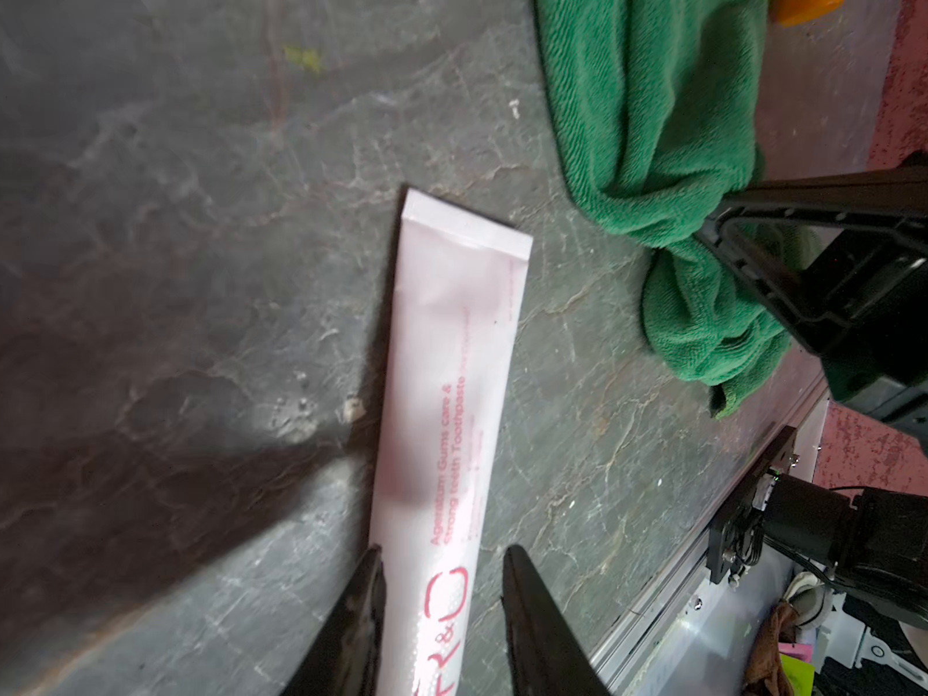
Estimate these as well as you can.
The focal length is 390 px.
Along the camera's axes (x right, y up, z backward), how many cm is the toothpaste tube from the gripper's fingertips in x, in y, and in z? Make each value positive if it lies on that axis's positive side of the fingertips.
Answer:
(0.5, 7.7, -2.6)
